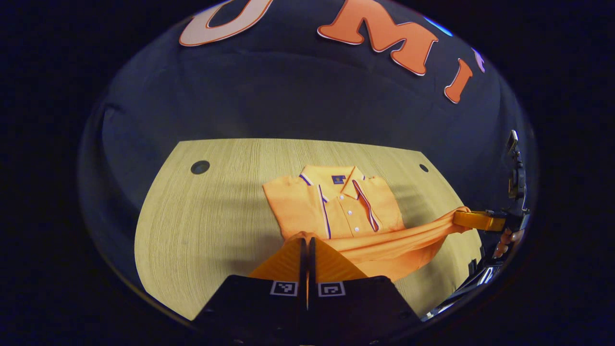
What's the depth of the spot at pixel <180, 124> in this frame, in m? No need to be exact. Reply in plain English.
It's 0.35 m away.
Of the two, the spot at pixel <381, 197> and the spot at pixel <207, 227>, which is closest to the camera? Reply in plain English.
It looks like the spot at pixel <207, 227> is nearer.
Quick one: how much further out is the spot at pixel <321, 89> than the spot at pixel <262, 223>, in m? No need to be exact. Reply in plain English.
The gap is 0.09 m.
need distance the spot at pixel <258, 115> to the spot at pixel <262, 223>
In m, please. No need to be exact. Reply in plain English.
I get 0.34 m.
Find the distance between the spot at pixel <180, 124> and the spot at pixel <381, 197>. In m, please. No need to be exact. Reply in plain English.
Approximately 0.65 m.
The spot at pixel <292, 111> is how far from the camera, in m? No need to be exact. Reply in plain English.
The spot at pixel <292, 111> sits about 0.41 m away.
i need the depth for the spot at pixel <258, 115>
In m, please. No need to be exact. Reply in plain English.
Close to 0.41 m.
Distance of the spot at pixel <207, 227> relative to the spot at pixel <321, 89>, in m? No need to be exact. Reply in plain English.
My estimate is 0.46 m.
